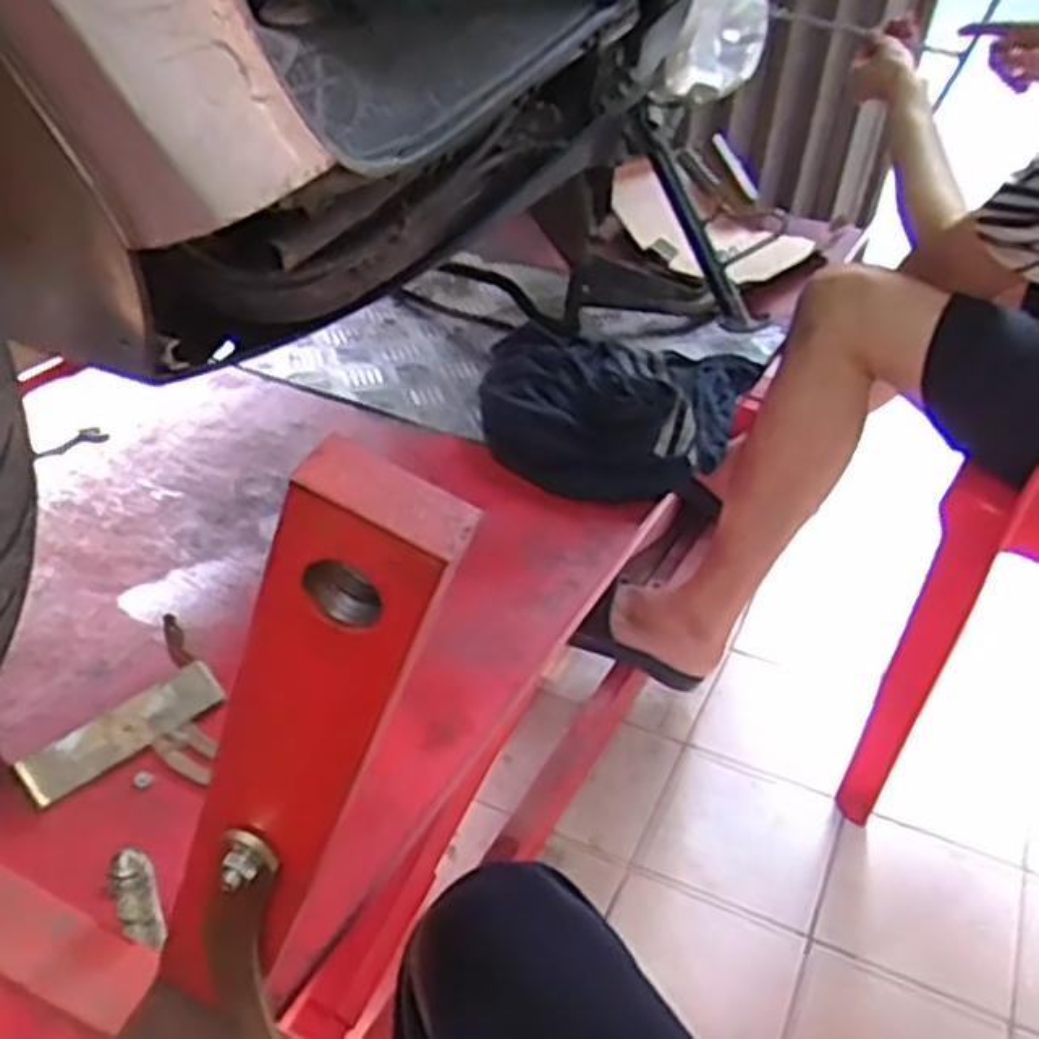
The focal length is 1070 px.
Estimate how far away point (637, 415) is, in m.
0.95
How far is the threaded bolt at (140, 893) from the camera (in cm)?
48.0
